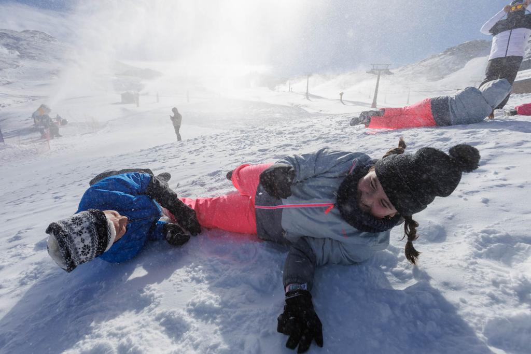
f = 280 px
**Question:** Width across the black pompom at (465, 157), please. Tell me briefly.
**Answer:** Approximately 0.084 m.

**Question:** Looking at this picture, how long is the black knit hat with pompom at (423, 175)? Tell me briefly.
**Answer:** 0.288 m end to end.

**Question:** Determine the length of the white and black patterned knit hat at (80, 238). Tell me briefly.
**Answer:** 0.219 m, roughly.

**Question:** Which has the larger distance to the camera, the woman lying in snow at (439, 109) or the black pompom at (465, 157)? Tell me briefly.
**Answer:** The woman lying in snow is more distant.

